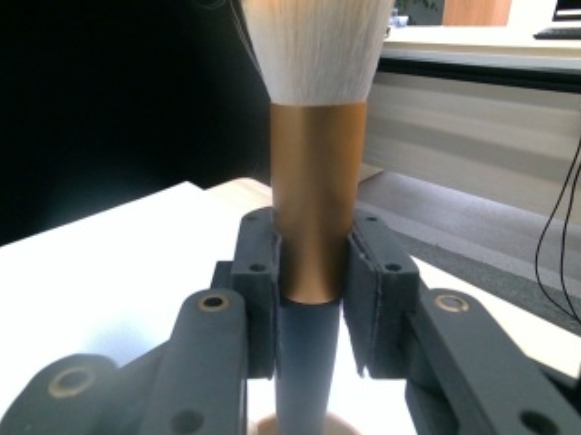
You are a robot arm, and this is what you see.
Input: What depth does the camera see the makeup brush at (311, 225) at in centimetres?
Output: Approximately 9 centimetres
Input: Is the distance from the camera to the point at (425, 147) smaller than the distance from the camera to the point at (305, 62)?
Output: Nope
Input: Find the difference in distance from the camera, the point at (445, 205) versus the point at (556, 294). In centimetres, please.
Output: Approximately 52 centimetres
Input: What's the difference between how far the point at (376, 140) is and how far the point at (565, 29) is from the camera in centimetres?
Output: Approximately 41 centimetres
Input: Estimate the distance between the camera and the point at (463, 44). In centimetres, please.
Output: Approximately 118 centimetres
Input: Let me check the distance from the makeup brush at (311, 225) to the point at (565, 29). In centimetres, please.
Output: Approximately 149 centimetres
